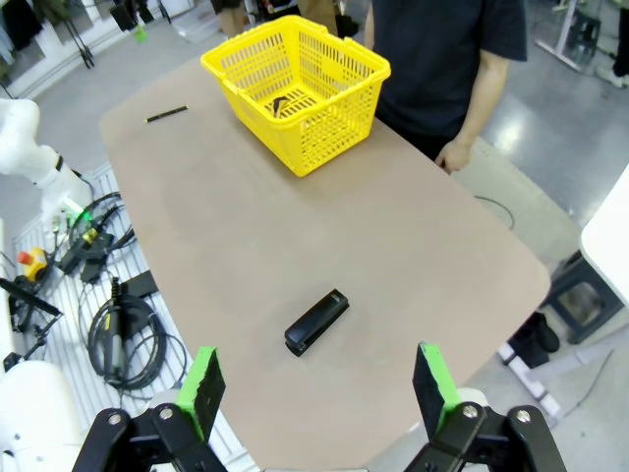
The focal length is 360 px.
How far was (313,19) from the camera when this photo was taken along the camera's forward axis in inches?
77.38

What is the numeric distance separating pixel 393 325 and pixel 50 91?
172.61 inches

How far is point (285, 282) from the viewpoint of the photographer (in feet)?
2.016

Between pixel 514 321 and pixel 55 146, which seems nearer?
pixel 514 321

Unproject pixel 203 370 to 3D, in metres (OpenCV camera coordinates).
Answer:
(-0.039, 0.045, 0.118)

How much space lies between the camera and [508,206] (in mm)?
1670

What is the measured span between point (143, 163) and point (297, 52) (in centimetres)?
47.1

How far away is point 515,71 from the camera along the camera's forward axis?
2.211m

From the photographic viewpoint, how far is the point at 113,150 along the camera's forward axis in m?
0.863

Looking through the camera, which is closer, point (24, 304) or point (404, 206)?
point (404, 206)

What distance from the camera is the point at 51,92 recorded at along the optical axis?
9.785ft

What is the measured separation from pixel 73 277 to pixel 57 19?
12.358ft

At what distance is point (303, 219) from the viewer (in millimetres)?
673

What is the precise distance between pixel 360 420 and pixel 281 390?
0.130 metres

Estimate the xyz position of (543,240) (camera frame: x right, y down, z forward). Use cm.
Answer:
(115.7, -2.2, 155.8)

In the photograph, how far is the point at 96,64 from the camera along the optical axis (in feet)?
10.038

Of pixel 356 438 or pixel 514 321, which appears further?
pixel 514 321

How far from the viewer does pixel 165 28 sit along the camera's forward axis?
3.160m

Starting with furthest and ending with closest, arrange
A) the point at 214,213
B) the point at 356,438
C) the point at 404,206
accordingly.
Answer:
the point at 214,213, the point at 404,206, the point at 356,438

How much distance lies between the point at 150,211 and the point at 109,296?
270mm

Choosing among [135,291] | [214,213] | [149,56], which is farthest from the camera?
[149,56]

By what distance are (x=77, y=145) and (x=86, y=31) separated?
1.889m

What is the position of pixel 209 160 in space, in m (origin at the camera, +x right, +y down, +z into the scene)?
(-0.240, -0.193, 0.783)
